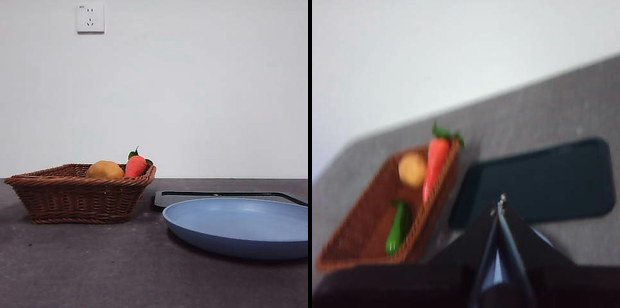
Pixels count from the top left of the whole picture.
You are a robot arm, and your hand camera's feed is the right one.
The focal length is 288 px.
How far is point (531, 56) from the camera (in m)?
0.72
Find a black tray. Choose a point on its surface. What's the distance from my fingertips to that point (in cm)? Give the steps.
Where the fingertips would meet: at (500, 222), depth ≈ 12.3 cm
Black tray: at (544, 182), depth ≈ 46.3 cm
Forward = object depth - fingertip depth = 46.3 - 12.3 = 34.0 cm
Right of the fingertips ≈ 7.4 cm
Down from the fingertips ≈ 1.9 cm
Straight-line distance = √(forward² + right² + down²) = √(34.0² + 7.4² + 1.9²) = 34.8 cm
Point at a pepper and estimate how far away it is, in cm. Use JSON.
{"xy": [398, 227], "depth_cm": 48.0}
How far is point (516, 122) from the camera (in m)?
0.65
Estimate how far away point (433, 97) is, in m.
0.86
